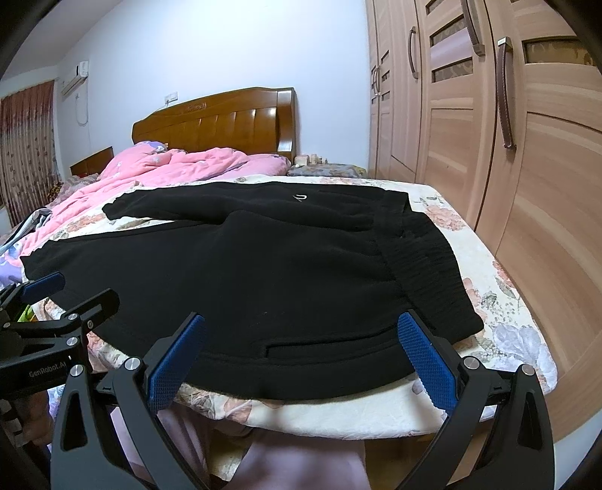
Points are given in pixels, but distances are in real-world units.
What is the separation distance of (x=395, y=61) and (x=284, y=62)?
1.152 m

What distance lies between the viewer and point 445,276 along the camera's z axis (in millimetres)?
216

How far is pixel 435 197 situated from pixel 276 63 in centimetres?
180.0

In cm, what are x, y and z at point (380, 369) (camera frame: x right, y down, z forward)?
(5.9, 9.1, 15.4)

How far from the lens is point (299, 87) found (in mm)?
1556

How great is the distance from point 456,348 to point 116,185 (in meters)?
1.584

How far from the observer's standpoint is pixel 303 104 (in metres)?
1.634

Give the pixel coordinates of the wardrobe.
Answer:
(527, 151)

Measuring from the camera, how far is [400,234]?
0.298 meters

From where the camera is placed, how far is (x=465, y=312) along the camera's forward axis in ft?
0.563

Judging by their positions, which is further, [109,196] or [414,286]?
[109,196]

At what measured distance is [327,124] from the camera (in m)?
1.697

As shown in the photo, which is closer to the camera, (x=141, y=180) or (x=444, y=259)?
(x=444, y=259)

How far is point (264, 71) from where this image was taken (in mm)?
1509

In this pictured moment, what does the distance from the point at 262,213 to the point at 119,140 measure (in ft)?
9.868

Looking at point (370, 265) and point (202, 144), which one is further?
point (202, 144)

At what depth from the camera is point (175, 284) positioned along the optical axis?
0.830 feet

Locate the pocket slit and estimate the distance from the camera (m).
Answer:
(320,345), 0.179 m

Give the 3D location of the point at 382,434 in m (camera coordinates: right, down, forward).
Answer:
(0.057, 0.132, 0.121)
